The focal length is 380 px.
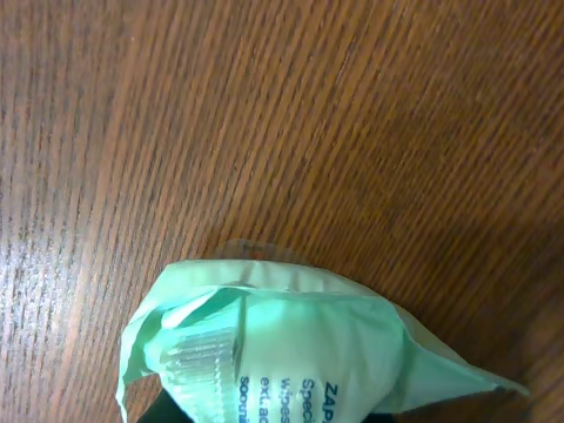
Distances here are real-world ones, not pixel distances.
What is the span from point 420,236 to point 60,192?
0.273ft

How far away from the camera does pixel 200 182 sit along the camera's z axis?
84 millimetres

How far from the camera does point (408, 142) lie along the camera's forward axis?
7.9 centimetres

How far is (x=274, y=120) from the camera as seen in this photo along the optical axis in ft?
0.26

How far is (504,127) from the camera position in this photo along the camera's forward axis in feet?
0.25

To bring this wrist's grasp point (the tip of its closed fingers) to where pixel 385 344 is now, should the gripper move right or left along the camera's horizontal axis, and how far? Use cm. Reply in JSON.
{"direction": "right", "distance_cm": 2.3}

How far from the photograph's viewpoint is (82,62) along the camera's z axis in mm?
76

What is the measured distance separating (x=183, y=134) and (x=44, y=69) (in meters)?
0.03

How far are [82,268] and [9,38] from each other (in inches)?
2.09

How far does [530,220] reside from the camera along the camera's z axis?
8.3 cm

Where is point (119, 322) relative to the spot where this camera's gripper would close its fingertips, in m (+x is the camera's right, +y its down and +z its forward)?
(-0.041, -0.005, 0.005)

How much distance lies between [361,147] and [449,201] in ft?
0.07

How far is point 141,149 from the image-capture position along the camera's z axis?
84mm

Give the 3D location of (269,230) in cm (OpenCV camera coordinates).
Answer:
(-0.3, 0.4, 8.8)

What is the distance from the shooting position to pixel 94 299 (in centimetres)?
9.8

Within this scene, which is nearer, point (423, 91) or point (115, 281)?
point (423, 91)

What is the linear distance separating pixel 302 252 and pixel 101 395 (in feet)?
0.25

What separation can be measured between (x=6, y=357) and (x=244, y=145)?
95 millimetres

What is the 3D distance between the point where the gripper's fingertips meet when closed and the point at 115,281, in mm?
43

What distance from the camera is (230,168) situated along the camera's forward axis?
0.271ft

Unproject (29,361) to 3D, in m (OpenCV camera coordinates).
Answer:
(-0.073, 0.043, 0.108)

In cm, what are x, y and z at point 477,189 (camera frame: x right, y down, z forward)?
(4.2, -0.5, 8.2)

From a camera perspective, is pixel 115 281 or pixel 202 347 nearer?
pixel 202 347
